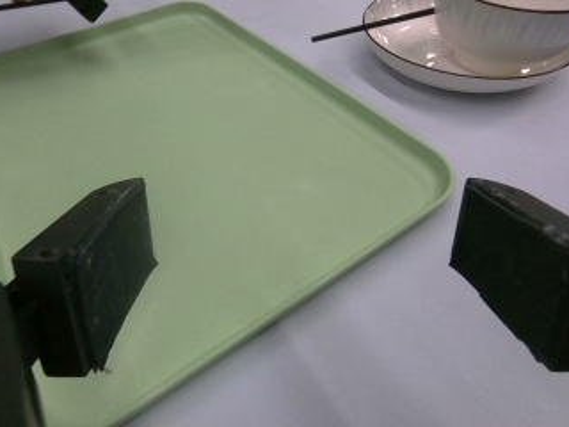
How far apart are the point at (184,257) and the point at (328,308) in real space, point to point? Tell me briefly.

Approximately 85 millimeters.

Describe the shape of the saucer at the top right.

round

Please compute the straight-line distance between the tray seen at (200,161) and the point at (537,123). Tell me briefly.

About 253 millimeters, straight-line.

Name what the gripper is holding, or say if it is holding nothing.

nothing

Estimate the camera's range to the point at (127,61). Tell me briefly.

Approximately 366 millimeters.

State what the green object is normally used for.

carrying or serving items

